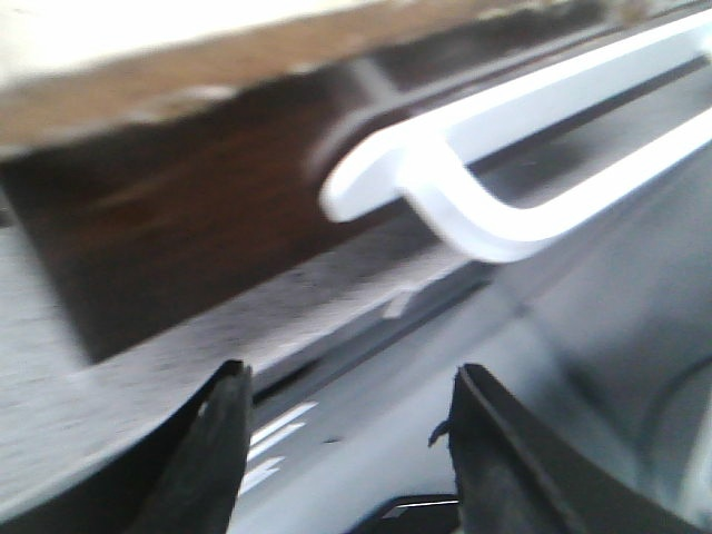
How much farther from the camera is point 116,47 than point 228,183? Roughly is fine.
4 cm
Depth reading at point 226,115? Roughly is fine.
12 cm
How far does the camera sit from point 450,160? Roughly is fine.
12 cm
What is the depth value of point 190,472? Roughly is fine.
7 cm
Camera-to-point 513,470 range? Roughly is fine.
8 cm
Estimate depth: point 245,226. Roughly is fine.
14 cm
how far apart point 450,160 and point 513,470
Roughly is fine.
6 cm
